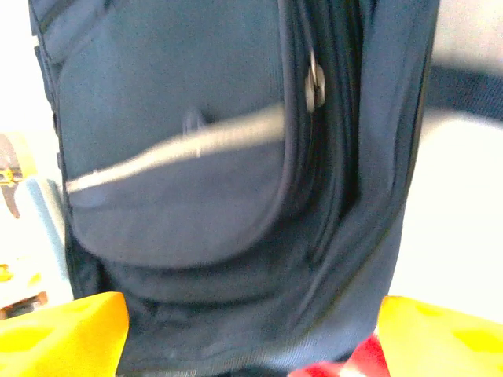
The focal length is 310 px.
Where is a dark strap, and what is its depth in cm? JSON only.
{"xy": [458, 89], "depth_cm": 14.3}
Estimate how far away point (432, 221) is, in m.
0.158
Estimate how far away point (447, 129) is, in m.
0.148
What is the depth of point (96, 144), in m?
0.236
